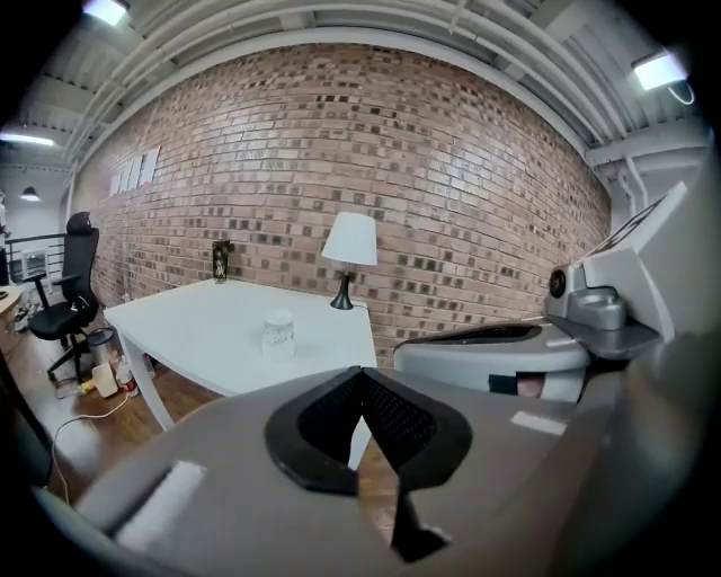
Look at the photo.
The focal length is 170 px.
Q: does the cup @ x=277, y=333 sit further than 200mm away from the lens
Format: JSON
A: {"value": true}
Q: does the surface at x=206, y=325 sit further than 100mm away from the lens
Format: JSON
A: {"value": true}
Q: does the surface at x=435, y=236 sit further than 2000mm away from the lens
Format: JSON
A: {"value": false}
Q: does the surface at x=260, y=318 sit further than 700mm away from the lens
Format: JSON
A: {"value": false}
Q: does the surface at x=443, y=258 sit further than 1000mm away from the lens
Format: JSON
A: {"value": false}
Q: does the surface at x=441, y=299 sit further than 2000mm away from the lens
Format: JSON
A: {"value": false}
Q: depth from camera for the surface at x=375, y=195
Use mm. Format: JSON
A: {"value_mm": 721}
Q: Judging from the image, how far is the surface at x=260, y=318 from the cup @ x=277, y=333? Use mm. Format: JSON
A: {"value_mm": 217}
